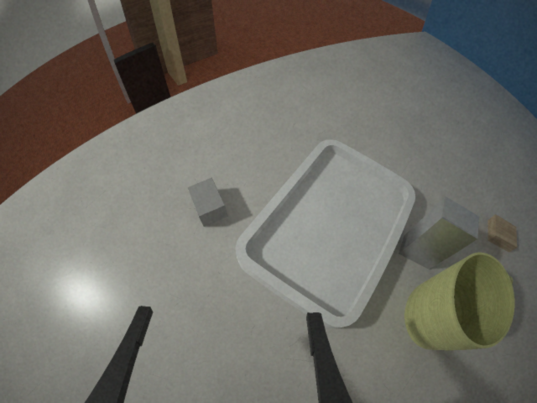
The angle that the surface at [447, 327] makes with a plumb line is 1 degree.
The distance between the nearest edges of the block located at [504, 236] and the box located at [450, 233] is 9.6 cm.
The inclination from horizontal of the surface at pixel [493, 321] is 89 degrees.
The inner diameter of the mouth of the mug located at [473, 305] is 7.0 cm.
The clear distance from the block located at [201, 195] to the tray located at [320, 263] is 2.9 cm.
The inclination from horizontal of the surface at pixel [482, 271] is 89 degrees.
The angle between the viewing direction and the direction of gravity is 30 degrees.
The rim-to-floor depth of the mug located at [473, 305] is 6.9 cm.
